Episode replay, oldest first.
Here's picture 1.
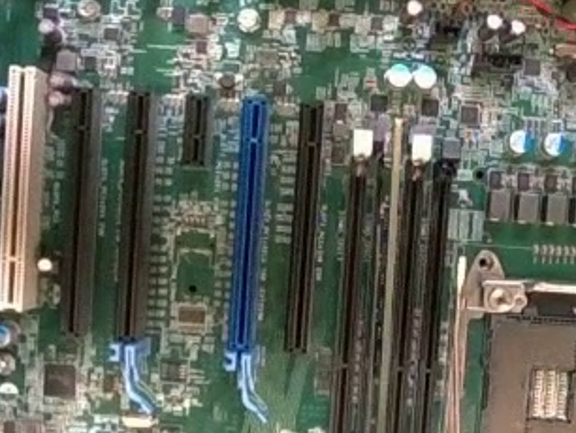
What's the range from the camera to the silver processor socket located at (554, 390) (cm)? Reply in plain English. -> 26.8 centimetres from the camera.
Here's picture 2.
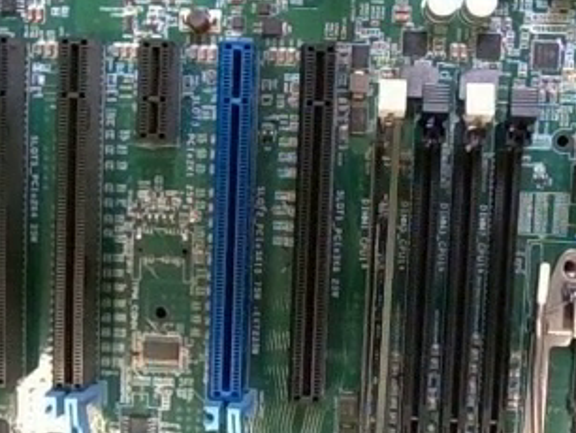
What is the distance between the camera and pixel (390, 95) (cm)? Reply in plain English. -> Close to 17.3 centimetres.
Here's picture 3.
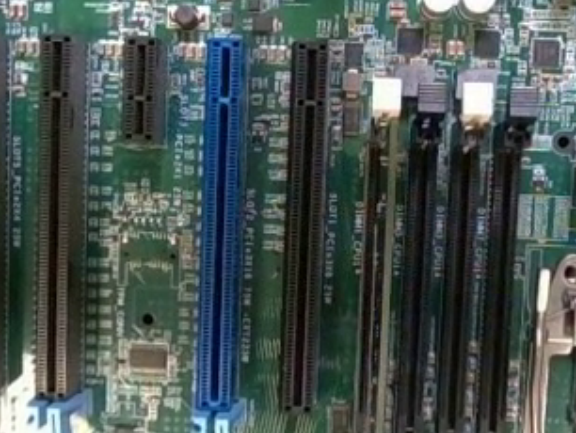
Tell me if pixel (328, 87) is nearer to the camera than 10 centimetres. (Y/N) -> N
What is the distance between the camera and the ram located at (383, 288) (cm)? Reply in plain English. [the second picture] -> That's 18.5 centimetres.
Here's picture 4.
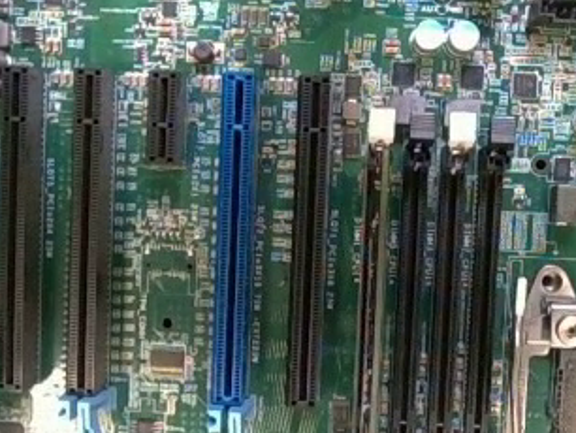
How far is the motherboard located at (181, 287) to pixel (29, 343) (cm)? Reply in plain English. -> Estimated: 4.5 centimetres.
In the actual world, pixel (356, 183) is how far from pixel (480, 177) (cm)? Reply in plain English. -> Around 3.4 centimetres.
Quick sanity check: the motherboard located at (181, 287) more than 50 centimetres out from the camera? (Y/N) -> N
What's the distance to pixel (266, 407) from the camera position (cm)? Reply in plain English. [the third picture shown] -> Close to 18.7 centimetres.
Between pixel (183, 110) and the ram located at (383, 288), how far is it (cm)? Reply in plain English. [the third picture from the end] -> Somewhere around 6.9 centimetres.
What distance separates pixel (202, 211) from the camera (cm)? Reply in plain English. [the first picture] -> About 27.2 centimetres.
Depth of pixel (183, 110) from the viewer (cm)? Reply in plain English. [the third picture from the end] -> Close to 19.5 centimetres.
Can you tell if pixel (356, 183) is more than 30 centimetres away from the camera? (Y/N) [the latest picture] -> N
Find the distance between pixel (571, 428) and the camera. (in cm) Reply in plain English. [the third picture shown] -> Approximately 18.1 centimetres.
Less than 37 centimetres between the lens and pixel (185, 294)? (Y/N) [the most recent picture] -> Y
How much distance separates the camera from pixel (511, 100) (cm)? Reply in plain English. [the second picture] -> Somewhere near 17.2 centimetres.
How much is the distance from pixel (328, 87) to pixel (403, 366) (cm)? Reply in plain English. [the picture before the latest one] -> Looks like 7.1 centimetres.
